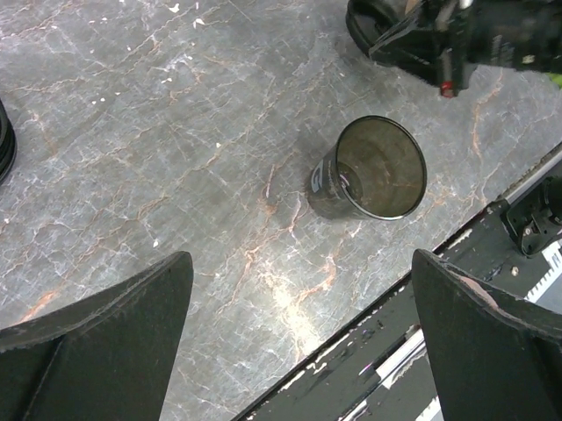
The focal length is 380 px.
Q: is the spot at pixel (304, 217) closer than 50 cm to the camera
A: yes
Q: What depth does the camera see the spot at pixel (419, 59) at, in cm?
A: 32.3 cm
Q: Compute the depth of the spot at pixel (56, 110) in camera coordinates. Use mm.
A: 322 mm
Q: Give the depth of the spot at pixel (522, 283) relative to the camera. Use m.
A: 0.452 m
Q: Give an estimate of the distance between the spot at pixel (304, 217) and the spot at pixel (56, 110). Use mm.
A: 233 mm
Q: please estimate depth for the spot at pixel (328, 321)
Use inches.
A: 14.4 in
